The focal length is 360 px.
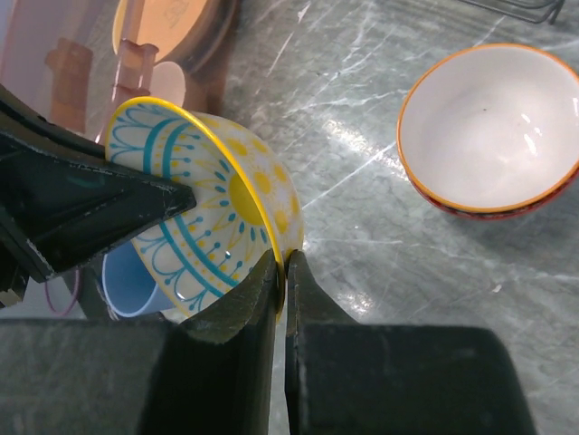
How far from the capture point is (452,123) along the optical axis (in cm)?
26.9

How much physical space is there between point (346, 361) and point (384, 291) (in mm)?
305

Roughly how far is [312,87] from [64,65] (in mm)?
429

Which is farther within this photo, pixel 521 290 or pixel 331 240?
pixel 331 240

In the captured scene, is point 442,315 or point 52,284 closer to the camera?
point 442,315

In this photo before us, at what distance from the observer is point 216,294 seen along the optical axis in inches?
7.92

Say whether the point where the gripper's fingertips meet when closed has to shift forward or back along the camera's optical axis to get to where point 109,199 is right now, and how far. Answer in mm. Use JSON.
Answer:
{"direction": "forward", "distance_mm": 33}

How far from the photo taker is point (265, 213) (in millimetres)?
121

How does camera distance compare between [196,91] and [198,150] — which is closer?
[198,150]

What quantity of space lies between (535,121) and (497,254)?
0.102 metres

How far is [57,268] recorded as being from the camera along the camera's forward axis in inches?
6.86

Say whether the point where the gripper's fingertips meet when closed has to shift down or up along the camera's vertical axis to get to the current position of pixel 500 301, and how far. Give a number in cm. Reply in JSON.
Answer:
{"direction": "down", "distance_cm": 4.8}

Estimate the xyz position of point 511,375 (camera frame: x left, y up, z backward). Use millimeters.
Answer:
(-19, -14, -31)

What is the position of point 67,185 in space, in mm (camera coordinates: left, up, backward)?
(109, 14, -169)

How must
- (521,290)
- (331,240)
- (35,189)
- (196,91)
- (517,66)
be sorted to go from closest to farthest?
(35,189)
(517,66)
(521,290)
(331,240)
(196,91)

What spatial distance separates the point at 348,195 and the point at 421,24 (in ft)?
0.591

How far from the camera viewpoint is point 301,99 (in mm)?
405

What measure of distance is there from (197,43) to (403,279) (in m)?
0.381

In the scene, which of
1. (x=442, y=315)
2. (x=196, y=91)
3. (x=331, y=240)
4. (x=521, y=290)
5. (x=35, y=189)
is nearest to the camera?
(x=35, y=189)

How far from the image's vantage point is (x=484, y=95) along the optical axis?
0.860 ft

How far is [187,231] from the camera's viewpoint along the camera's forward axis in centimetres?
21.2

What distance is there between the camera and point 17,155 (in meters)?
0.152

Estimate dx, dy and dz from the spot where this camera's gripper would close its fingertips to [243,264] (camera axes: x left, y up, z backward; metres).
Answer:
(0.025, -0.009, -0.054)

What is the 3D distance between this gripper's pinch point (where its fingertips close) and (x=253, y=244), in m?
0.056

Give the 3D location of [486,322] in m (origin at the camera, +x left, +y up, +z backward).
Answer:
(-0.149, -0.083, -0.277)

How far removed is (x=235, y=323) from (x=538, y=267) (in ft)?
0.892

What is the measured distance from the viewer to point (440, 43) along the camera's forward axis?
0.330 m
